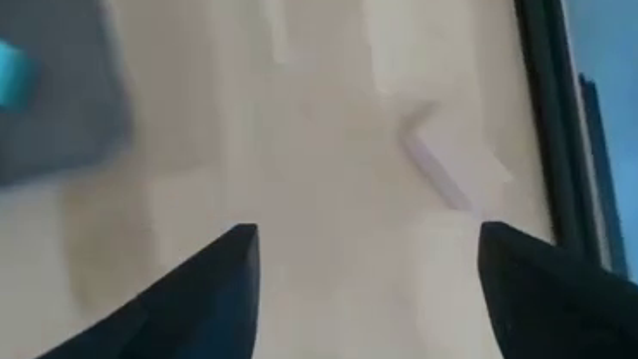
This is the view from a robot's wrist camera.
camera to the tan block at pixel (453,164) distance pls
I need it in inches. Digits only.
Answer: 12.7
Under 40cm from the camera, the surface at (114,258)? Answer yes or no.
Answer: yes
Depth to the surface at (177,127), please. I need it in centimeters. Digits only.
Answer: 31.5
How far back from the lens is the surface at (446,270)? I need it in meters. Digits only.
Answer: 0.342
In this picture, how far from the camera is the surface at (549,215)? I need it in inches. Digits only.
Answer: 13.9
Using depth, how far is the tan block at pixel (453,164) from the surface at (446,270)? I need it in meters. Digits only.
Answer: 0.067
